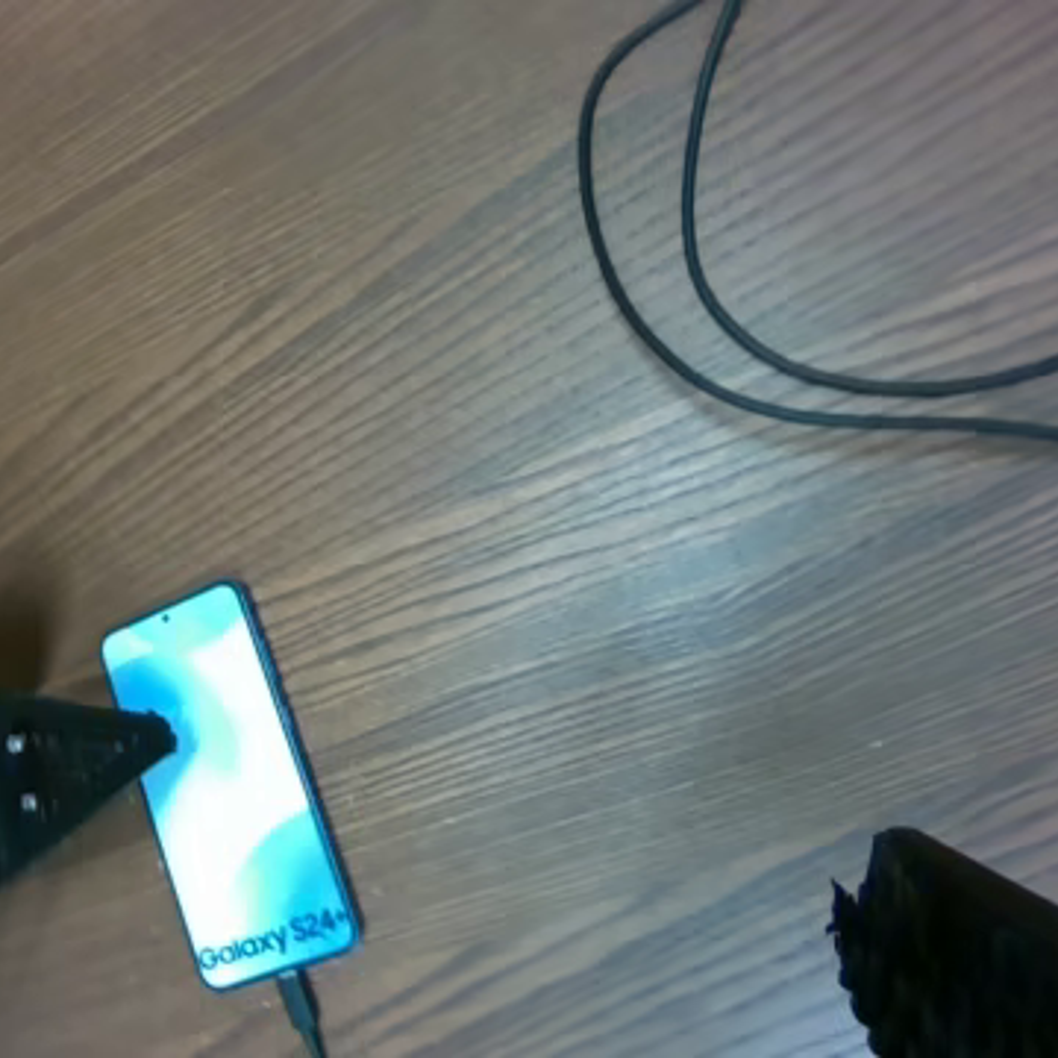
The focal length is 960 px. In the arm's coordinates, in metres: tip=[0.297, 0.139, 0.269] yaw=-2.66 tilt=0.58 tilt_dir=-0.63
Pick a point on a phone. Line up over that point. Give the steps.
Phone: pixel (251, 865)
Going straight down, the gripper lands at: (613, 678)
Offset right in the picture ~ -0.148 m
Offset up in the picture ~ -0.081 m
Picture right, in the arm's axes = (cos(yaw), sin(yaw)) = (cos(-2.66), sin(-2.66)) = (-0.886, -0.463)
Picture up, in the arm's axes = (-sin(yaw), cos(yaw)) = (0.463, -0.886)
Move = offset right * picture right + offset up * picture up = -0.148 * (-0.886, -0.463) + (-0.081) * (0.463, -0.886) = (0.094, 0.140) m
Goal = tip + move = (0.297, 0.139) + (0.094, 0.140) = (0.391, 0.279) m
Distance to move = sqrt(0.094**2 + 0.140**2) = 0.169 m
Already lined up (within 0.02 m)? 0.169 >= 0.02, so no
